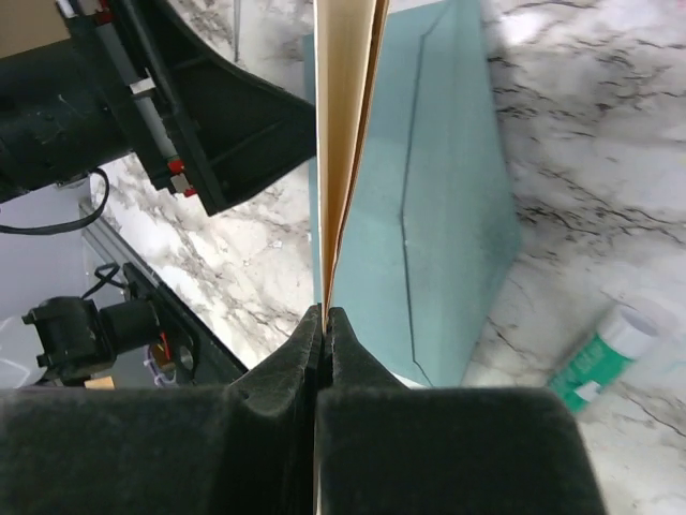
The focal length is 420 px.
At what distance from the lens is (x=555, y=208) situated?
195 mm

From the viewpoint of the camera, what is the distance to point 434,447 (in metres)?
0.031

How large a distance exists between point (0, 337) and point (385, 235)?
41.2 centimetres

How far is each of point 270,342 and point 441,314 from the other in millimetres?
192

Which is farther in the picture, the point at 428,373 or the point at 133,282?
the point at 133,282

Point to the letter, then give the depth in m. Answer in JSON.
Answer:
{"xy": [343, 129], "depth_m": 0.099}

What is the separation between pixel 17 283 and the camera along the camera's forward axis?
696 millimetres

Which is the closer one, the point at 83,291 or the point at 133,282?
the point at 133,282

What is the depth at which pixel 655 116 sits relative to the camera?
0.163 meters

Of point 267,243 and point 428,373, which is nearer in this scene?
point 428,373

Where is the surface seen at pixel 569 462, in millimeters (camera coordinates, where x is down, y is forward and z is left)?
(15, 30, -16)

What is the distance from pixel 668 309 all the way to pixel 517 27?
14.0 centimetres

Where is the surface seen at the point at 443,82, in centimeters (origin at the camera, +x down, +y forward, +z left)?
(-9.4, 22.0, -5.1)

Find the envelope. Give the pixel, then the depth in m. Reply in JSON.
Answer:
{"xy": [456, 204], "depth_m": 0.230}

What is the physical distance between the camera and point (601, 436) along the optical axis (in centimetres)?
20.3

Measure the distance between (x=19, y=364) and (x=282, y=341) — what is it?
10.89 inches

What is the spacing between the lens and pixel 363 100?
10.0cm

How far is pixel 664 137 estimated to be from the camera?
163mm

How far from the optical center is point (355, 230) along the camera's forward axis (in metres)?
0.285
